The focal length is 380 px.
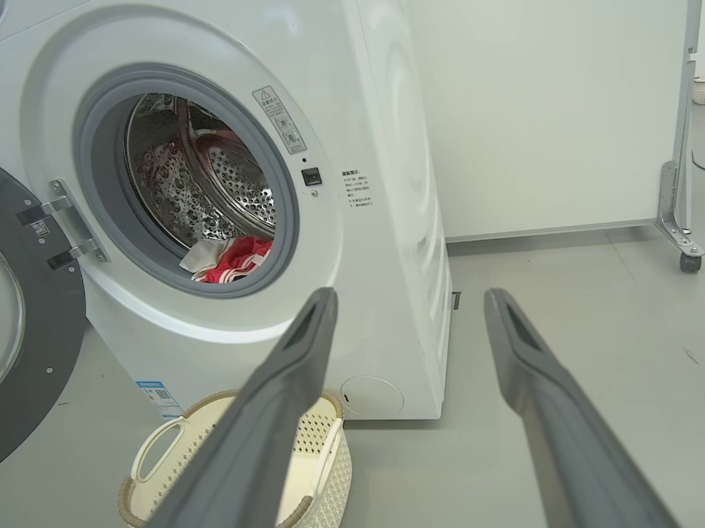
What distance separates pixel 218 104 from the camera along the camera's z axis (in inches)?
18.95

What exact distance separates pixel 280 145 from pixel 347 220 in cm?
12.2

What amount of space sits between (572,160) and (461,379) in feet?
2.129

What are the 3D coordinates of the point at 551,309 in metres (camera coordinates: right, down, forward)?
(0.477, 0.108, 0.859)

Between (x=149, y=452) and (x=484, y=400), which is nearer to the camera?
(x=484, y=400)

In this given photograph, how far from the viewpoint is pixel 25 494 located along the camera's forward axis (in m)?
0.779

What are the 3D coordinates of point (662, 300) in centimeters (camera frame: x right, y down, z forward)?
(70.2, 8.0, 77.6)

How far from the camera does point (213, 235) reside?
0.718m

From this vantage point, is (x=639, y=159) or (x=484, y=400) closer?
(x=484, y=400)

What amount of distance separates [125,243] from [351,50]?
1.526ft

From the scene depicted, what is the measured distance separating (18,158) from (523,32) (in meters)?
0.981

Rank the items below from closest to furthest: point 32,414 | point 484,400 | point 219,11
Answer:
point 219,11 → point 32,414 → point 484,400

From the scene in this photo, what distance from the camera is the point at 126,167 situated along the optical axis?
0.645 m

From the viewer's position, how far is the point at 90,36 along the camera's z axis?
48.4 centimetres

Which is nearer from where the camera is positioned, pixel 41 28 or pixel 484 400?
pixel 41 28

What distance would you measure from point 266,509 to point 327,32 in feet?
1.448

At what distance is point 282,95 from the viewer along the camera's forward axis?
455mm

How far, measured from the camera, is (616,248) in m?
1.010

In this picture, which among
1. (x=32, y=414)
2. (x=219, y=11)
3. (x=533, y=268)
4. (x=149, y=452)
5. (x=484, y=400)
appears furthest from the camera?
(x=533, y=268)

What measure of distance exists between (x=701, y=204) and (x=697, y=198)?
0.058 m

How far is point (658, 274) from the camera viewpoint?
2.825 feet

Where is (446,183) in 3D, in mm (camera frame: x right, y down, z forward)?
(260, -229, 1056)

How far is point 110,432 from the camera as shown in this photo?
88.3 centimetres
